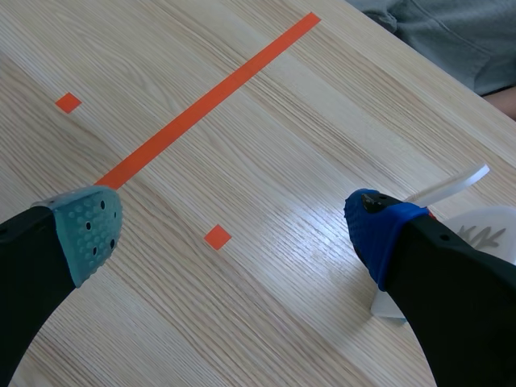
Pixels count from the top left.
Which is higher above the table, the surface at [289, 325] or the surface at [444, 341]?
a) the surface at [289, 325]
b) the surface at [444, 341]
b
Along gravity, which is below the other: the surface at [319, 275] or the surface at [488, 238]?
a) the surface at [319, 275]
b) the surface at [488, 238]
a
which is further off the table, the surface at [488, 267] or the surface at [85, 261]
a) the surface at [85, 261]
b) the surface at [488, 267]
b
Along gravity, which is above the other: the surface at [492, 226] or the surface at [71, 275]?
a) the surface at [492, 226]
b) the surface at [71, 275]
b
